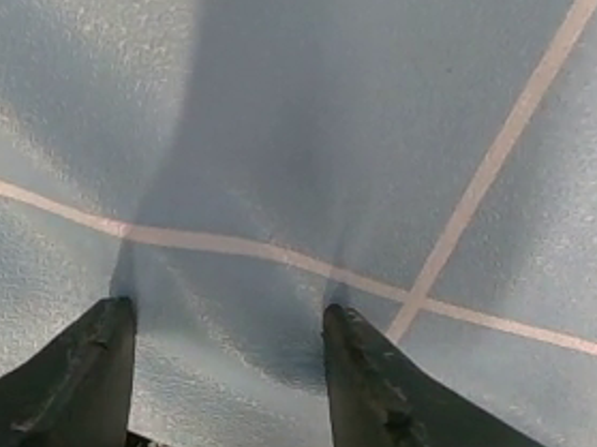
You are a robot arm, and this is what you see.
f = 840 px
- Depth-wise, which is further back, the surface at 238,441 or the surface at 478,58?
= surface at 238,441
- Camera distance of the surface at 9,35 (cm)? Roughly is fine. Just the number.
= 12
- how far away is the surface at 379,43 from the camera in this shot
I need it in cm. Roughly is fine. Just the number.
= 12
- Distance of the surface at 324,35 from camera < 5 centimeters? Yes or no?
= no
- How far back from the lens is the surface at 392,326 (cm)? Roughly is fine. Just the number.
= 15
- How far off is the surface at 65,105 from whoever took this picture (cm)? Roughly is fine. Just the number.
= 12
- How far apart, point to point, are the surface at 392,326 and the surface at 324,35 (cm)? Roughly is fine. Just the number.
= 6
